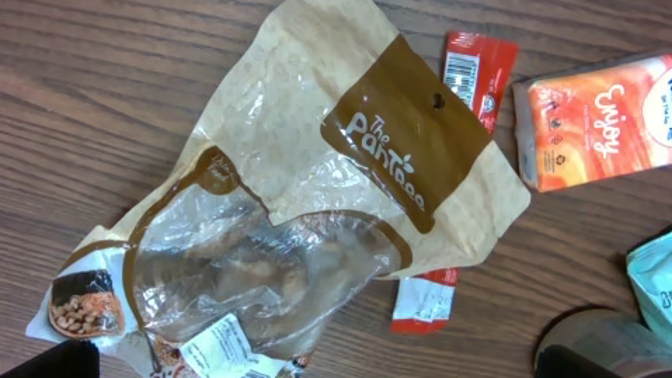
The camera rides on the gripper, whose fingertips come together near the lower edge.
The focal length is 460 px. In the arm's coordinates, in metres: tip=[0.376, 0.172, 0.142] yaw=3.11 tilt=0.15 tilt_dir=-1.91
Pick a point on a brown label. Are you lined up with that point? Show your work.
Brown label: pixel (401, 125)
Where the gripper would land: (308, 203)
Error right in the image ≈ 0.041 m
Error up in the image ≈ 0.035 m
Image right, in the arm's axes = (cos(yaw), sin(yaw)) = (cos(3.11), sin(3.11)) = (-1.000, 0.032)
Image up, in the arm's axes = (-sin(yaw), cos(yaw)) = (-0.032, -1.000)
Move = error right × image right + error up × image up = 0.041 × (-1.000, 0.032) + 0.035 × (-0.032, -1.000) = (-0.042, -0.034) m
Goal = tip + move = (0.376, 0.172) + (-0.042, -0.034) = (0.334, 0.138) m
Distance to move = √((-0.042)² + (-0.034)²) = 0.054 m
Lined up (within 0.02 m)? 0.054 ≥ 0.02, so no
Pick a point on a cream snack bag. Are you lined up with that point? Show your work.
Cream snack bag: pixel (343, 184)
Where the gripper would land: (308, 203)
Error right in the image ≈ 0.015 m
Error up in the image ≈ 0.010 m
Image right, in the arm's axes = (cos(yaw), sin(yaw)) = (cos(3.11), sin(3.11)) = (-1.000, 0.032)
Image up, in the arm's axes = (-sin(yaw), cos(yaw)) = (-0.032, -1.000)
Move = error right × image right + error up × image up = 0.015 × (-1.000, 0.032) + 0.010 × (-0.032, -1.000) = (-0.015, -0.010) m
Goal = tip + move = (0.376, 0.172) + (-0.015, -0.010) = (0.361, 0.162) m
Distance to move = √((-0.015)² + (-0.010)²) = 0.018 m
Lined up (within 0.02 m)? 0.018 < 0.02, so yes
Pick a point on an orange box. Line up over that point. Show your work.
Orange box: pixel (608, 115)
Where the gripper would land: (308, 203)
Error right in the image ≈ 0.134 m
Error up in the image ≈ 0.040 m
Image right, in the arm's axes = (cos(yaw), sin(yaw)) = (cos(3.11), sin(3.11)) = (-1.000, 0.032)
Image up, in the arm's axes = (-sin(yaw), cos(yaw)) = (-0.032, -1.000)
Move = error right × image right + error up × image up = 0.134 × (-1.000, 0.032) + 0.040 × (-0.032, -1.000) = (-0.135, -0.036) m
Goal = tip + move = (0.376, 0.172) + (-0.135, -0.036) = (0.241, 0.136) m
Distance to move = √((-0.135)² + (-0.036)²) = 0.140 m
Lined up to begin with (within 0.02 m)? 0.140 ≥ 0.02, so no
